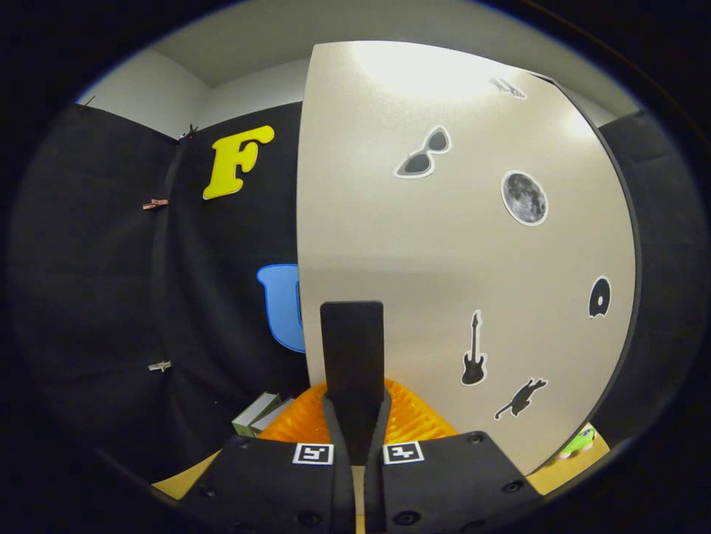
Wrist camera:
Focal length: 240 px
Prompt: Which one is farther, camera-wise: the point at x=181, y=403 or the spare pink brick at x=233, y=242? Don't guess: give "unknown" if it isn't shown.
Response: unknown

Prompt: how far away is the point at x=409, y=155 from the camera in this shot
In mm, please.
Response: 163

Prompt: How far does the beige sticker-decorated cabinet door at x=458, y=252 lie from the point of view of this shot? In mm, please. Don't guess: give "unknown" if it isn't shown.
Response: 158

